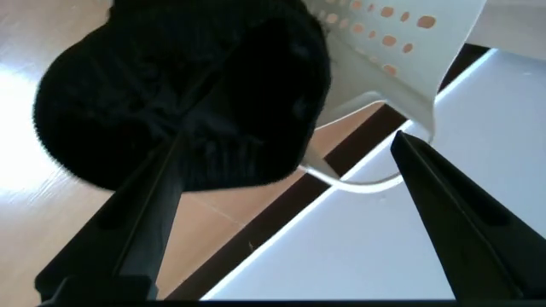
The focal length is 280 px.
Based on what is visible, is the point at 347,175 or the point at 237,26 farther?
the point at 347,175

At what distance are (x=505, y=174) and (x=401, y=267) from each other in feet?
0.88

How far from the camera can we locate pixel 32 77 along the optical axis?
46.0 cm

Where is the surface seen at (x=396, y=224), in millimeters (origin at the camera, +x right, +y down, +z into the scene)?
(269, 154, 613)

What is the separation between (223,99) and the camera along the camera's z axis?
233 mm

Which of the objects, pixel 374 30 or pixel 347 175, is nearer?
pixel 374 30

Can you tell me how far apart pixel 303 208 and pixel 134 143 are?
595 mm

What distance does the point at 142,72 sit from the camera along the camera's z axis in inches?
8.09

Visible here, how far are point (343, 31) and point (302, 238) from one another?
0.52m

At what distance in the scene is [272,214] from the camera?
822 mm

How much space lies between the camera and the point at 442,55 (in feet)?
1.08

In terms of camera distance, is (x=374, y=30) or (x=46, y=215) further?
(x=46, y=215)

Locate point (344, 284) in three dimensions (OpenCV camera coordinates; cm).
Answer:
(15.5, 28.5, 61.1)

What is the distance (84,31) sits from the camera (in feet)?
1.48

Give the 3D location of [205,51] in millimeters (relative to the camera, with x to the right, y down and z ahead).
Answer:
(-50, -76, 204)

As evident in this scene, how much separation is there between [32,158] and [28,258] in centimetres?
29.6

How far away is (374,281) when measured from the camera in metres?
0.57

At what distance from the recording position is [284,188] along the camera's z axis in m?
0.83

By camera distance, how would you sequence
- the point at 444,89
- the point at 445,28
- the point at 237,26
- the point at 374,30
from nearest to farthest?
the point at 237,26, the point at 445,28, the point at 374,30, the point at 444,89

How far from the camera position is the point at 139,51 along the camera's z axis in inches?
7.69

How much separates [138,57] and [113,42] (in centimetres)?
1.8

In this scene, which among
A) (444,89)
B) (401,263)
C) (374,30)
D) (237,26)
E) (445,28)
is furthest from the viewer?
(444,89)

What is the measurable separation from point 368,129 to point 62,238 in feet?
2.71
